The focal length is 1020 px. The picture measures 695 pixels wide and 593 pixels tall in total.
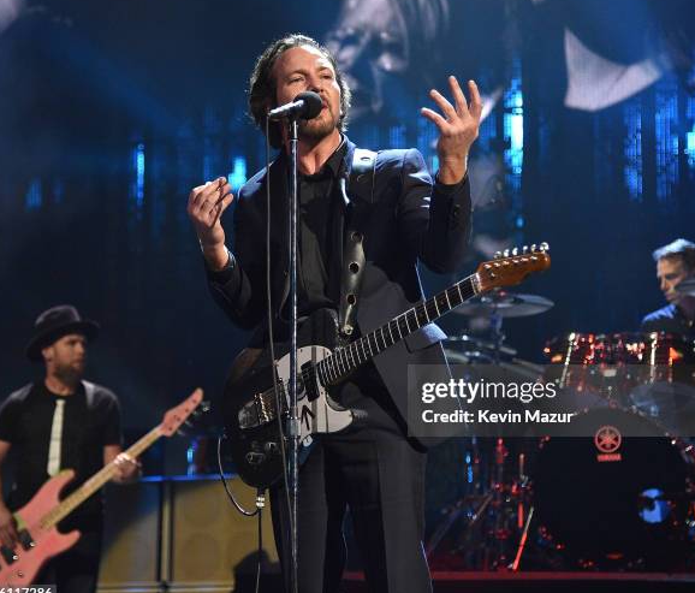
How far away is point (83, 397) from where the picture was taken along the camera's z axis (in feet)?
20.2

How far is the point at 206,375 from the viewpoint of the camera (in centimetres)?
764

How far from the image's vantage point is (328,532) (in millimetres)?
2686

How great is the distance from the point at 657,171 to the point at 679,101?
1.62 ft

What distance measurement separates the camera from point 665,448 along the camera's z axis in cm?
556

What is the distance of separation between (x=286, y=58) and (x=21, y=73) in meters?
5.32

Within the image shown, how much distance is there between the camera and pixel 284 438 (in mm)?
2738

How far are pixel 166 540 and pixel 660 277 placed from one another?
351 cm

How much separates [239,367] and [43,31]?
18.3 feet

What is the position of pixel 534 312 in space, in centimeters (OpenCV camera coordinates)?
(120, 10, 656)

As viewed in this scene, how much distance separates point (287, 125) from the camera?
2663mm

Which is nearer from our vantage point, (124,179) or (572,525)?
(572,525)

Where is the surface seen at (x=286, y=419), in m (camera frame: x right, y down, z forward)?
(-0.16, 0.33, 2.76)

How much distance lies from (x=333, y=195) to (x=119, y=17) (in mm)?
5441

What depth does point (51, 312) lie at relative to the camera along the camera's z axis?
6.78 metres

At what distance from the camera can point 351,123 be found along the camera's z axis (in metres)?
7.51

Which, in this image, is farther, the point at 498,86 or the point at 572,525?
the point at 498,86

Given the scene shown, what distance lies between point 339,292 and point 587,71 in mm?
5006

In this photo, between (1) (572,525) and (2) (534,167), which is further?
(2) (534,167)

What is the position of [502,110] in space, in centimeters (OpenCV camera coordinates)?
(111, -134, 737)

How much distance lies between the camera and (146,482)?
5323 millimetres
